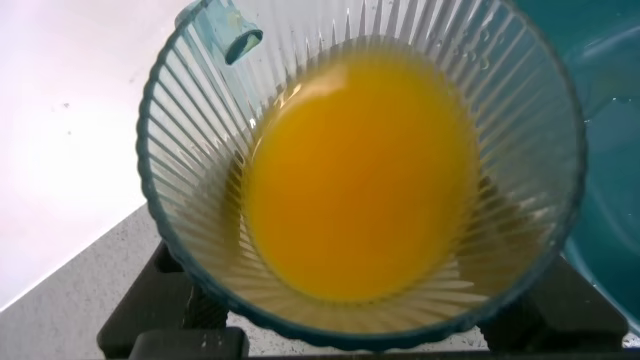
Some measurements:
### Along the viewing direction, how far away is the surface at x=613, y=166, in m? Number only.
0.194

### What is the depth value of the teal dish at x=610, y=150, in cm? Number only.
19.6

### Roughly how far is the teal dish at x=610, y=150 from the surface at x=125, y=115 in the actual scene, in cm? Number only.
36.2

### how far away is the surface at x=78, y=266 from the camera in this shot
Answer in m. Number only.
0.479

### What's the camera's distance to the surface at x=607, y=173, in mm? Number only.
194

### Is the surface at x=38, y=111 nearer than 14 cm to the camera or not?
no

